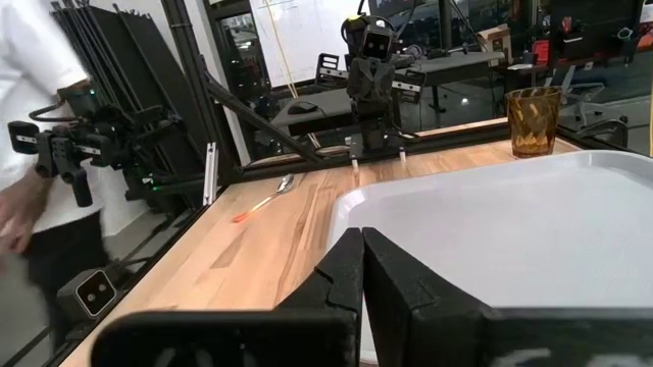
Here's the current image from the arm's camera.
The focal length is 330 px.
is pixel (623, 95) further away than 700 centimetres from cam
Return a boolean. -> False
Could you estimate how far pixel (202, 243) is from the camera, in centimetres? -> 54.1 centimetres
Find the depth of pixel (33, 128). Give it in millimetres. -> 683 millimetres
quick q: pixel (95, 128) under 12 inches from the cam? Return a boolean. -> False
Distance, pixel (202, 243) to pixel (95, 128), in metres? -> 0.423 metres
